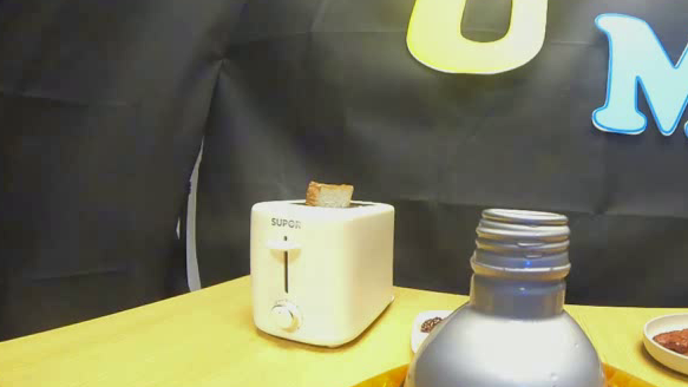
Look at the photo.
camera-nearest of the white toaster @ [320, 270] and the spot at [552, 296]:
the spot at [552, 296]
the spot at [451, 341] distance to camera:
9.8 centimeters
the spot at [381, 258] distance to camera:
45.7 centimeters
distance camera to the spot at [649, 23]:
52.2 centimeters
